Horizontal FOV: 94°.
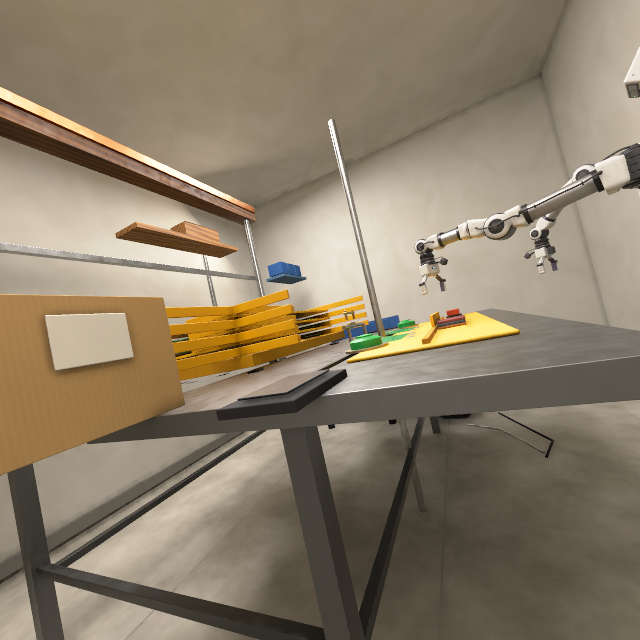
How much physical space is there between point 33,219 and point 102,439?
227.2 cm

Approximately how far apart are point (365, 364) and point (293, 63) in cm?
251.4

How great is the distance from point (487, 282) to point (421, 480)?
232.5 centimetres

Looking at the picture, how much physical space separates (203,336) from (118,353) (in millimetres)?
690

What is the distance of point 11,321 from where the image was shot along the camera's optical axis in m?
0.489

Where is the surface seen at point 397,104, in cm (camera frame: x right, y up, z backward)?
(75.4, 209.6, -287.7)

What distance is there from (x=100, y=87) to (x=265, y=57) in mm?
1166

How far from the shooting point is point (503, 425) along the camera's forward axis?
2.153m

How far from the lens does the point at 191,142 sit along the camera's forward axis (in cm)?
276.2

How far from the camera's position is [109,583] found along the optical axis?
901mm

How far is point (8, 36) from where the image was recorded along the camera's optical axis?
65.05 inches

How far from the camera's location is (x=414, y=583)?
1.063 meters

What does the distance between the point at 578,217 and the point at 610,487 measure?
2587 mm

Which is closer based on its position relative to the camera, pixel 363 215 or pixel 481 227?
pixel 481 227

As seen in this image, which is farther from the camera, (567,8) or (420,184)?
(420,184)

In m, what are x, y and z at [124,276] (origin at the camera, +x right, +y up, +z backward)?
(-1.735, 0.386, -2.625)

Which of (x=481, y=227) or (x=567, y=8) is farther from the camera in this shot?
(x=567, y=8)

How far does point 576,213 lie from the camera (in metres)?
2.836

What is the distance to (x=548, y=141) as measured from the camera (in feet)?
9.495

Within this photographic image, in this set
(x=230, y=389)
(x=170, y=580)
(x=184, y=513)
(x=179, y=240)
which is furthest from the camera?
(x=179, y=240)

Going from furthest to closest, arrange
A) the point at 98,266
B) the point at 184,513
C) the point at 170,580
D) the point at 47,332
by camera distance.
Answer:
the point at 98,266, the point at 184,513, the point at 170,580, the point at 47,332

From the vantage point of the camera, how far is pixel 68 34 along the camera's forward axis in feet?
5.598

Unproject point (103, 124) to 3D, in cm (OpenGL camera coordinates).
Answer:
(-172.4, 155.7, -235.5)
